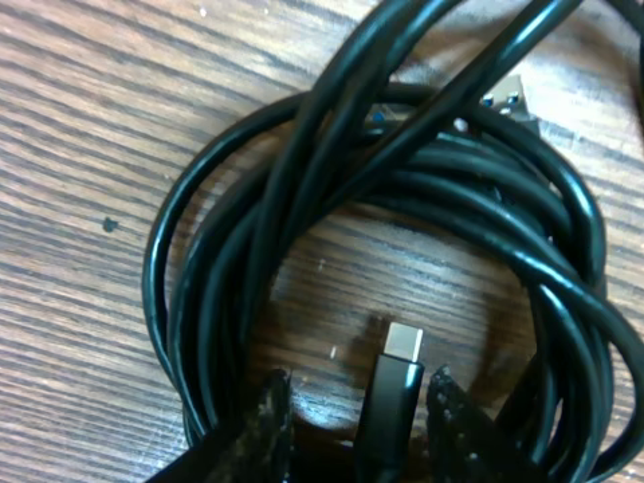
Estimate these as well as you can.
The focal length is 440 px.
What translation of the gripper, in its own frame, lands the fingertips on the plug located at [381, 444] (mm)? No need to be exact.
4 right, 11 down and 3 back
